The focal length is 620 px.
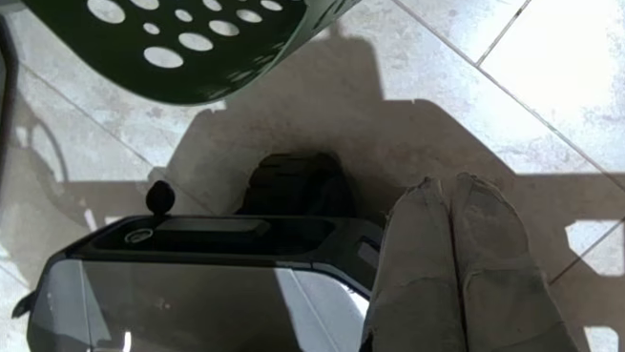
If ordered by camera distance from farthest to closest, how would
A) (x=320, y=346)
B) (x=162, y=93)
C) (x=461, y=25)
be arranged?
(x=461, y=25) > (x=320, y=346) > (x=162, y=93)

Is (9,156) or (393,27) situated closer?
(393,27)

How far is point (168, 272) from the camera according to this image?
46.6 cm

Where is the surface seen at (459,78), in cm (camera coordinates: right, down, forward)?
(13.6, -9.0, 56.3)

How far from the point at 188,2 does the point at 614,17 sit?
33.7 centimetres

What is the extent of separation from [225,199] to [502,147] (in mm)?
323

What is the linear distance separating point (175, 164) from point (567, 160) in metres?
0.434

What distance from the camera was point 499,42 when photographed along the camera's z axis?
0.536m

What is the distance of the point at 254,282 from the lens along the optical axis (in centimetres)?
44.2

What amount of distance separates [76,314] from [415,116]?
1.126ft

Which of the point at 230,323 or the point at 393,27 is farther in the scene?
the point at 393,27

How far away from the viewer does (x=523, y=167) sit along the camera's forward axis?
57.4 centimetres

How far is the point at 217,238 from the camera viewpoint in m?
0.481

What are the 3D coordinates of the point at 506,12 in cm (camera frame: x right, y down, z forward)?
(16.8, -14.1, 52.5)

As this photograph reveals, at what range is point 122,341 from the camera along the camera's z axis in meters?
0.514

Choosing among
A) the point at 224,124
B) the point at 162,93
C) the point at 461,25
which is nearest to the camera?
the point at 162,93

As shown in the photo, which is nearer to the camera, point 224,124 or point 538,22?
point 538,22

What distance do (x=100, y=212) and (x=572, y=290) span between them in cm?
57.5

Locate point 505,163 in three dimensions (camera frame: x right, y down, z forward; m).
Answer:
(0.187, -0.013, 0.579)

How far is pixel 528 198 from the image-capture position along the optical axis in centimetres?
58.5

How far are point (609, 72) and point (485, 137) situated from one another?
12.5 centimetres

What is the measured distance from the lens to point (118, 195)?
79.0cm

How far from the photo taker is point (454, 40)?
0.552 meters
